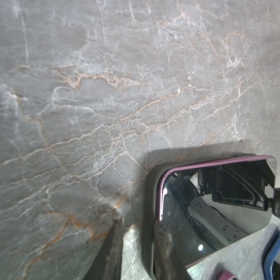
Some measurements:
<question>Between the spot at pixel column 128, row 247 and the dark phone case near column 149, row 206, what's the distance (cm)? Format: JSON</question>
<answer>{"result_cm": 2.9}</answer>
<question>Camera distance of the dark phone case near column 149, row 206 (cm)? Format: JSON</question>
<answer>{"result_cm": 10.4}</answer>
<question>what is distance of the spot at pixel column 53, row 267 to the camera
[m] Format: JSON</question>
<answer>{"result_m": 0.080}</answer>
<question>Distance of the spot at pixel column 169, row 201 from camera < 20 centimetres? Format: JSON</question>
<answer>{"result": true}</answer>
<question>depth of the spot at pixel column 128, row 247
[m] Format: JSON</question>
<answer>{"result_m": 0.103}</answer>
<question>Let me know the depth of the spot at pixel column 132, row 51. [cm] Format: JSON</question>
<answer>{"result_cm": 10.1}</answer>
